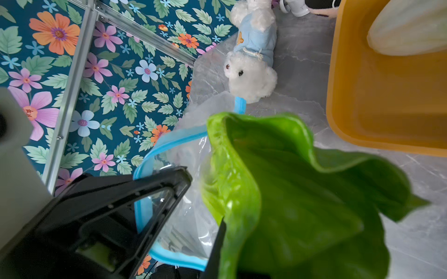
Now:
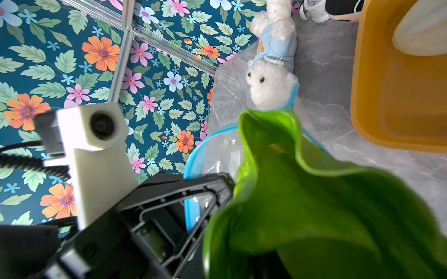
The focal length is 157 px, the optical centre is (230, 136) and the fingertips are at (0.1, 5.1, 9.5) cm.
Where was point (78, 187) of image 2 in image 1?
out of view
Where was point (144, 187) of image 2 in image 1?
[76, 196]
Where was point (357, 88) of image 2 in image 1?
[332, 85]
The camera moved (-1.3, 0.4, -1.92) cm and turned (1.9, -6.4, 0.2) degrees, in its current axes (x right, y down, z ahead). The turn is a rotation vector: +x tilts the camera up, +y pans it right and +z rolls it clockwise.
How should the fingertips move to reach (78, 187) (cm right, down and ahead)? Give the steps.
Same point in image 1: out of view, so can't triangulate
Depth ≈ 10.4 cm
Right of the camera ≈ -10.2 cm
Down from the camera ≈ 3.2 cm
Offset = (right, down, depth) − fingertips = (-10.2, 3.2, 10.4) − (0.1, 5.1, 9.5) = (-10.3, -1.9, 0.9) cm
Between the fingers? no
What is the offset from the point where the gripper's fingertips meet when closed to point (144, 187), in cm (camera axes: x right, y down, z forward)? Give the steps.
Same point in image 1: (76, 196)
Lens distortion: small
Corrected for the turn = (76, 196) rotated by (-1.9, 6.4, -0.2) degrees = (106, 197)
Shift in x = 106 − 144 = -38 px
Pixels from centre = 106 − 230 = -124 px
Depth = (focal length × move right − pixels from centre × move ahead) ÷ shift = (157 × (-1.3) − (-124) × (-1.92)) ÷ (-38) = (-204.1 − 238.08) ÷ (-38) = -442.18 ÷ (-38) = 11.6 cm
Right of the camera ≈ -6.4 cm
Down from the camera ≈ 3.5 cm
Offset = (right, down, depth) − fingertips = (-6.4, 3.5, 11.6) − (0.1, 5.1, 9.5) = (-6.5, -1.6, 2.1) cm
Between the fingers? no
